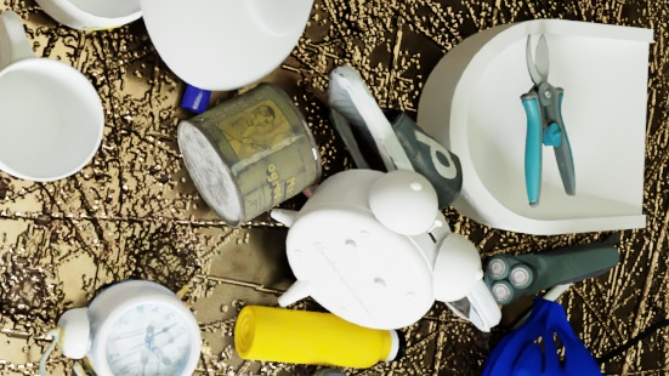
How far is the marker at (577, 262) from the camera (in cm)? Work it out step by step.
Edges: (516, 259), (620, 236)
Actual size across the view ~ 10.1 cm
Size in the image = sqrt((620 - 516)**2 + (259 - 236)**2) = 107 px
Focal length ~ 1110 px
Depth = focal length * actual size / size in the image = 1110 * 10.1 / 107 = 104.8 cm
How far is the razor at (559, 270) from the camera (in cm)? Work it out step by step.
Edges: (487, 284), (615, 243)
Actual size across the view ~ 12.4 cm
Size in the image = sqrt((615 - 487)**2 + (284 - 243)**2) = 134 px
Depth = focal length * actual size / size in the image = 1110 * 12.4 / 134 = 102.7 cm
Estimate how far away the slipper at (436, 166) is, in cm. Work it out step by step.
Edges: (340, 65), (496, 325)
Actual size across the view ~ 25.0 cm
Size in the image = sqrt((496 - 340)**2 + (325 - 65)**2) = 303 px
Depth = focal length * actual size / size in the image = 1110 * 25.0 / 303 = 91.6 cm
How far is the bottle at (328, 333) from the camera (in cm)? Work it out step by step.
Edges: (234, 330), (403, 347)
Actual size across the view ~ 14.1 cm
Size in the image = sqrt((403 - 234)**2 + (347 - 330)**2) = 170 px
Depth = focal length * actual size / size in the image = 1110 * 14.1 / 170 = 92.1 cm
